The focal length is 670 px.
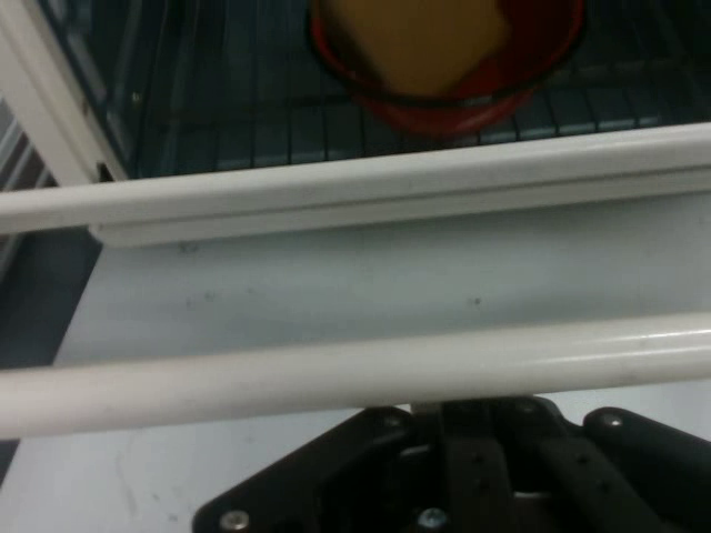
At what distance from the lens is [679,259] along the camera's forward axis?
399 millimetres

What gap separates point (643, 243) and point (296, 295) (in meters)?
0.213

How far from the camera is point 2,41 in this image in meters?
0.288

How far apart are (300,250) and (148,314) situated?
0.102 metres

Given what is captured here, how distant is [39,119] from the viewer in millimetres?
325

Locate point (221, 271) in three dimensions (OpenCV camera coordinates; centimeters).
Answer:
(-8.6, 0.4, 42.8)

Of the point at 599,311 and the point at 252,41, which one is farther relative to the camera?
the point at 252,41

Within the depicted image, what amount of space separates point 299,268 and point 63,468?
0.171 meters

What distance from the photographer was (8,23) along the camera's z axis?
284mm

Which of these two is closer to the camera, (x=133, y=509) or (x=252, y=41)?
(x=133, y=509)

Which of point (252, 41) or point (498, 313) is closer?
point (498, 313)

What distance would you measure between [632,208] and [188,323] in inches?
11.24

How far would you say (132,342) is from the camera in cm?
40.3

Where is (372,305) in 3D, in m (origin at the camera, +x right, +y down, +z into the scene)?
(0.010, 0.024, 0.400)

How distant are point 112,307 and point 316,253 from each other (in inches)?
5.14

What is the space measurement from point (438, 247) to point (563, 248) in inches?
2.99

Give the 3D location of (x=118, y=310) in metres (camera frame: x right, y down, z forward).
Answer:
(-0.147, 0.028, 0.419)

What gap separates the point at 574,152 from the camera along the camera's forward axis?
0.301 metres

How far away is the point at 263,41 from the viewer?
530mm

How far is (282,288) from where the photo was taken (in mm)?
415

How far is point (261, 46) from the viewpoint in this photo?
0.528 metres
